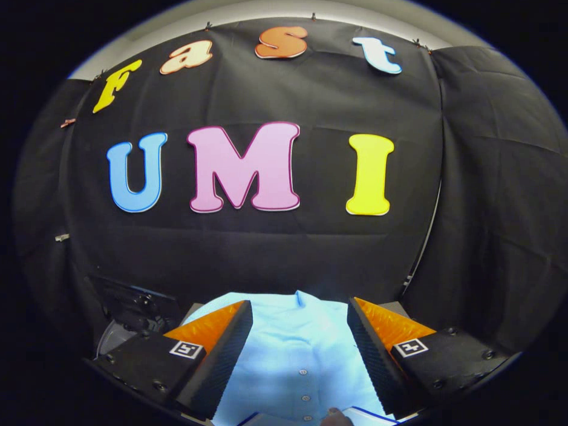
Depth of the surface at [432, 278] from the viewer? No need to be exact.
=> 590 millimetres
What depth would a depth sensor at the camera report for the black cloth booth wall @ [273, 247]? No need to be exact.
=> 648 millimetres
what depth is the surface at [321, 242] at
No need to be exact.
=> 649 millimetres
